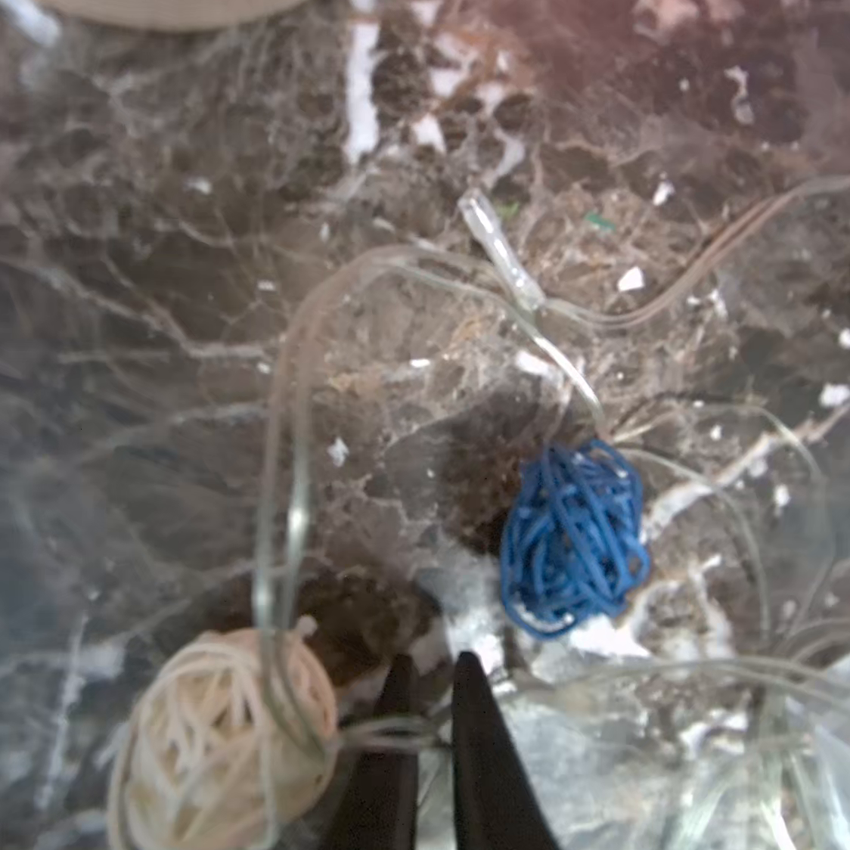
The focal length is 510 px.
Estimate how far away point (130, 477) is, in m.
0.090
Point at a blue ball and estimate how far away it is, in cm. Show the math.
Pixel: (573, 554)
Edges: (501, 546), (639, 532)
Span in pixels = √((639 - 501)² + (546 - 532)²) = 139 px
Actual span ≈ 2.3 cm
Depth = focal length × actual span / span in pixels = 510 × 2.3 / 139 = 8.4 cm
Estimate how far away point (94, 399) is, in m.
0.089
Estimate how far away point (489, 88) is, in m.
0.106
